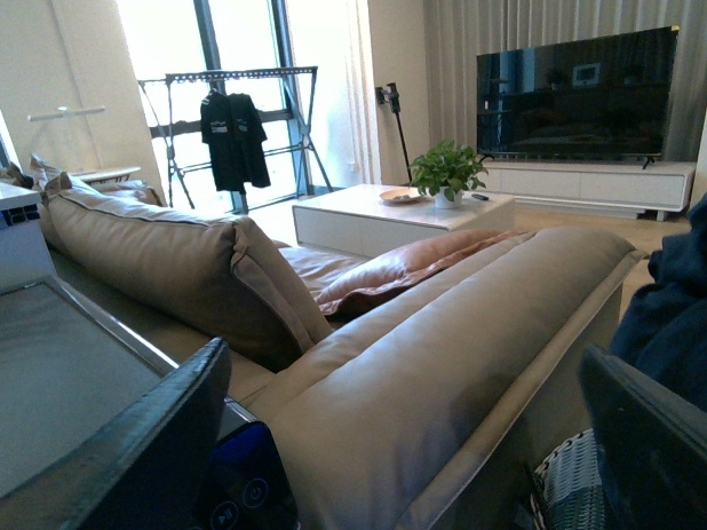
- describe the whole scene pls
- The camera looks over the arm of a tan sofa into a sunlit living room, with dark gripper fingers at the bottom edges. A white coffee table holds a potted green plant and a plate, and a flat screen TV stands on a low white cabinet behind it. Dark clothes hang on a drying rack in front of the tall windows on the left.
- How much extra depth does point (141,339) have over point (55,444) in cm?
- Point (141,339) sits 12.3 centimetres further back.
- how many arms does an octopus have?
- An octopus has eight arms.
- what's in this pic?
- A bright living room seen from beside a tan sofa, with a white coffee table, a TV on a low white cabinet and a drying rack by the window.
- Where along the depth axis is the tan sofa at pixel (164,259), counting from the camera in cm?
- About 72.5 centimetres from the camera.
